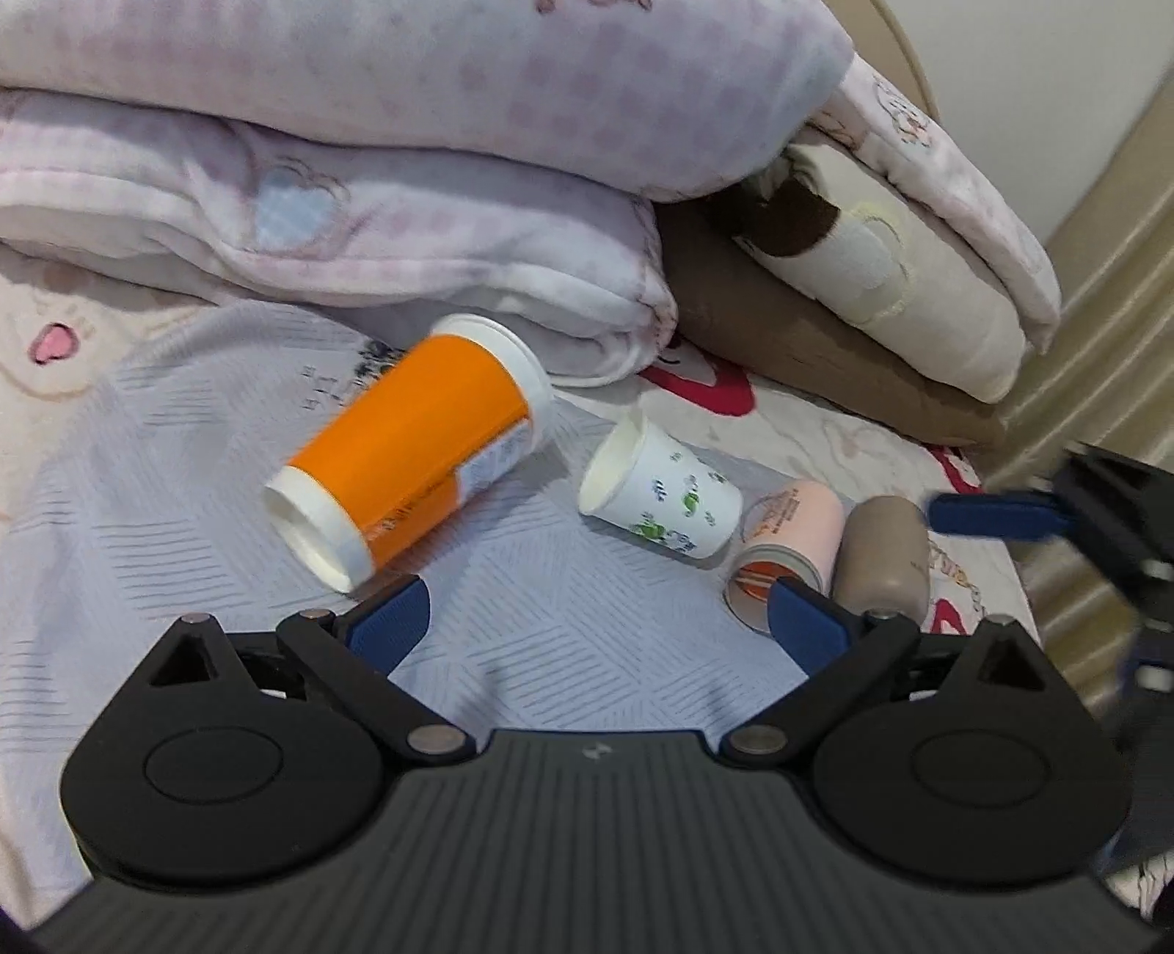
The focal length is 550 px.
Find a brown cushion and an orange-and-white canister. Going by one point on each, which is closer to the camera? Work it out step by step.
Brown cushion: at (739, 312), depth ≈ 49.9 cm
Orange-and-white canister: at (467, 402), depth ≈ 24.3 cm
Depths: 24.3 < 49.9
Closer: orange-and-white canister
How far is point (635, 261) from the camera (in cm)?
34.4
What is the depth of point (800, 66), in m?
0.246
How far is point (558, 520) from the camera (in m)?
0.313
